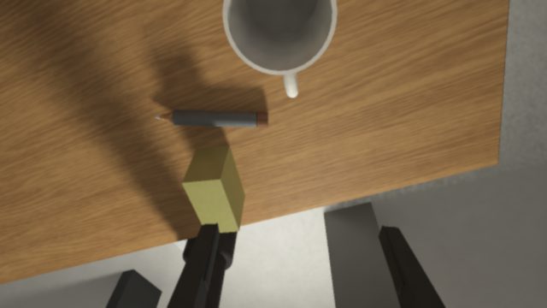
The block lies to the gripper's left.
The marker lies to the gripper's left.
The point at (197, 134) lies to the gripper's left.
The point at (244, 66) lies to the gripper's left.
